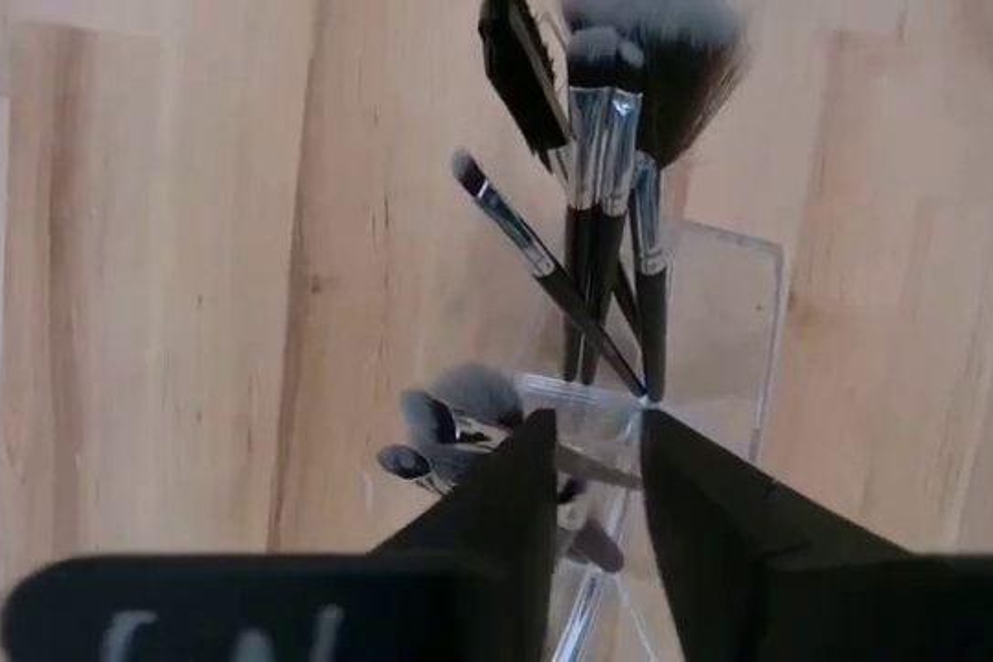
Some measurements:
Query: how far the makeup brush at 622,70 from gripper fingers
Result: roughly 2.4 inches
